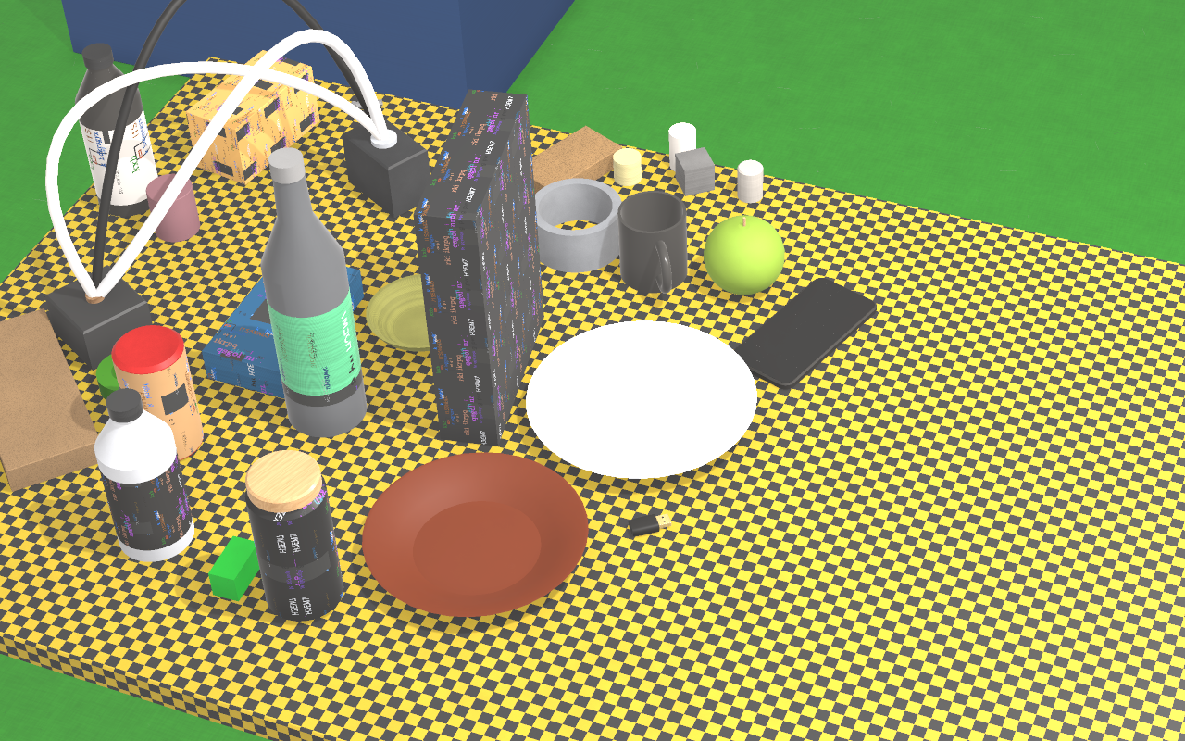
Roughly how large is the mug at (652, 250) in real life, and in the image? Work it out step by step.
Actual span ≈ 10.2 cm
Endpoints: (651, 191), (653, 292)
Span in pixels = √((653 - 651)² + (292 - 191)²) = 101 px
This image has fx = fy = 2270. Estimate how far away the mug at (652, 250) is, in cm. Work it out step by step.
Distance from the camera = focal length · actual span / span in pixels = 2270 · 10.2 / 101 = 229.2 cm
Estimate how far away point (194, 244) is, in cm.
237.0
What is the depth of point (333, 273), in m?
2.029
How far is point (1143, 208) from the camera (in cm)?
362.2
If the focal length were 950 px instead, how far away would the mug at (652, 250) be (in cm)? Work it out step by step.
Distance from the camera = focal length · actual span / span in pixels = 950 · 10.2 / 101 = 95.9 cm
